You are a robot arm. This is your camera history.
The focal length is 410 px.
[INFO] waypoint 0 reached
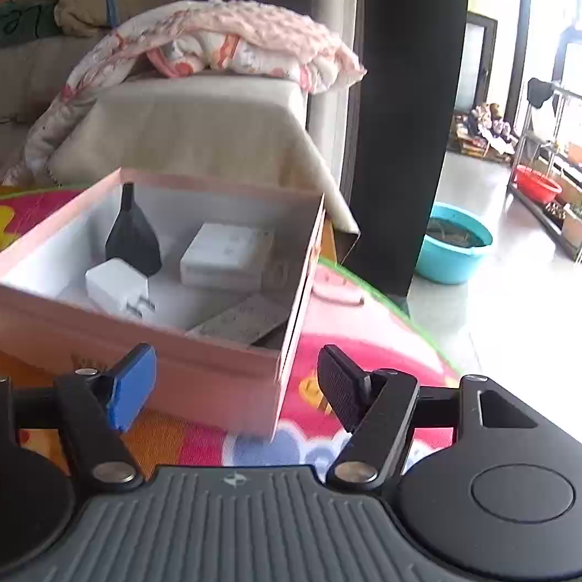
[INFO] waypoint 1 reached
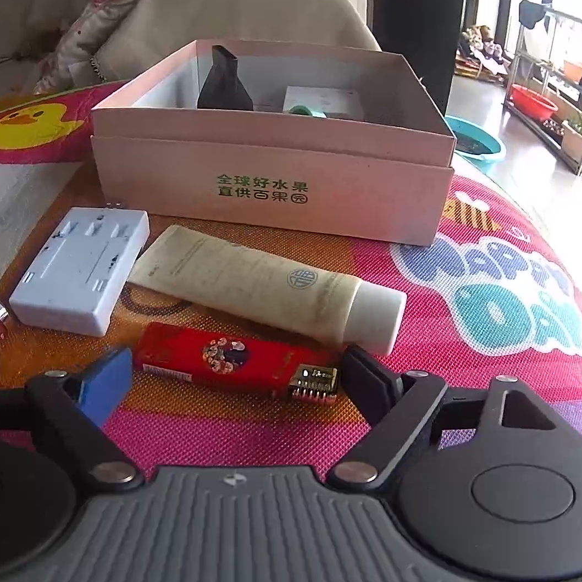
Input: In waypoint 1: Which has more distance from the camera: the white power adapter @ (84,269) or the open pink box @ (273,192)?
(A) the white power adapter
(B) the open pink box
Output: B
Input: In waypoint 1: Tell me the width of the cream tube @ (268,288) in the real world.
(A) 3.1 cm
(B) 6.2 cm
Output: A
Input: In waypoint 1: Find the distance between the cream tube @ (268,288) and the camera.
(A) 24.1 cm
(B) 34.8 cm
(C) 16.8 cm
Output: C
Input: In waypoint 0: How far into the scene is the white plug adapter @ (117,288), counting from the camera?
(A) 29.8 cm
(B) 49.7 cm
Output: A
